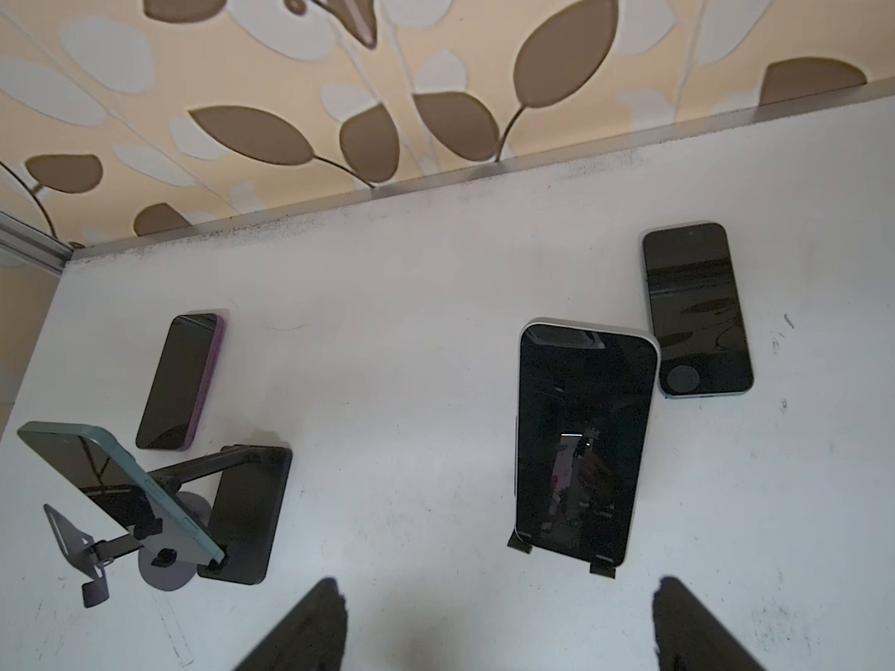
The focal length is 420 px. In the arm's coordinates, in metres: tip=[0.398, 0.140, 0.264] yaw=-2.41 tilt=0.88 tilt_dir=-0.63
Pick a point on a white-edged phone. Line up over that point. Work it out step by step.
White-edged phone: pixel (586, 446)
Going straight down, the gripper lands at: (575, 566)
Offset right in the picture ≈ 0.018 m
Offset up in the picture ≈ 0.062 m
Picture right, in the arm's axes = (cos(yaw), sin(yaw)) = (cos(-2.41), sin(-2.41)) = (-0.744, -0.668)
Picture up, in the arm's axes = (-sin(yaw), cos(yaw)) = (0.668, -0.744)
Move = offset right * picture right + offset up * picture up = 0.018 * (-0.744, -0.668) + 0.062 * (0.668, -0.744) = (0.028, -0.058) m
Goal = tip + move = (0.398, 0.140) + (0.028, -0.058) = (0.426, 0.082) m
Length of the move = sqrt(0.028^2 + (-0.058)^2) = 0.064 m
Lined up before the move (within 0.02 m)? 0.064 >= 0.02, so no
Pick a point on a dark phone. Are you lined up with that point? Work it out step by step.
Dark phone: pixel (696, 310)
Going straight down, the gripper lands at: (575, 566)
Offset right in the picture ≈ 0.114 m
Offset up in the picture ≈ 0.190 m
Picture right, in the arm's axes = (cos(yaw), sin(yaw)) = (cos(-2.41), sin(-2.41)) = (-0.744, -0.668)
Picture up, in the arm's axes = (-sin(yaw), cos(yaw)) = (0.668, -0.744)
Move = offset right * picture right + offset up * picture up = 0.114 * (-0.744, -0.668) + 0.190 * (0.668, -0.744) = (0.042, -0.218) m
Goal = tip + move = (0.398, 0.140) + (0.042, -0.218) = (0.440, -0.078) m
Length of the move = sqrt(0.042^2 + (-0.218)^2) = 0.222 m
Lined up (within 0.02 m)? 0.222 >= 0.02, so no
